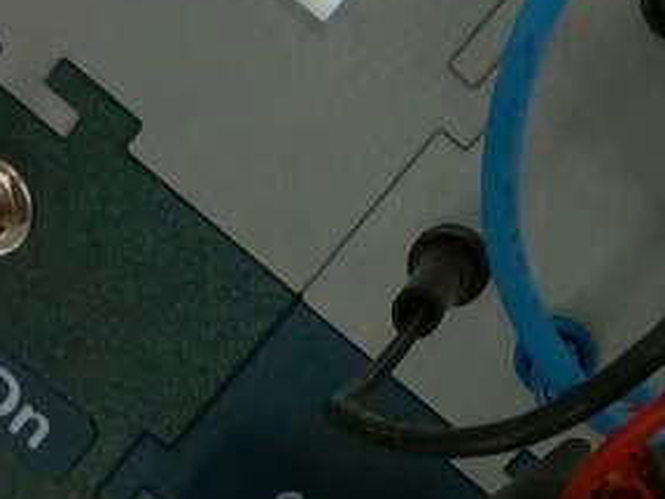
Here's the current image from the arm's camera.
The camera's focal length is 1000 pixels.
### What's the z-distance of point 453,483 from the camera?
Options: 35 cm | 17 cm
17 cm

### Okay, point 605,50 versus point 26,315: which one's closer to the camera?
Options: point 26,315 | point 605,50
point 605,50

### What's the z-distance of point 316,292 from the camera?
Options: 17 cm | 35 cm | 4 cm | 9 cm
17 cm

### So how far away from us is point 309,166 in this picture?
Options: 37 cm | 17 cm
17 cm

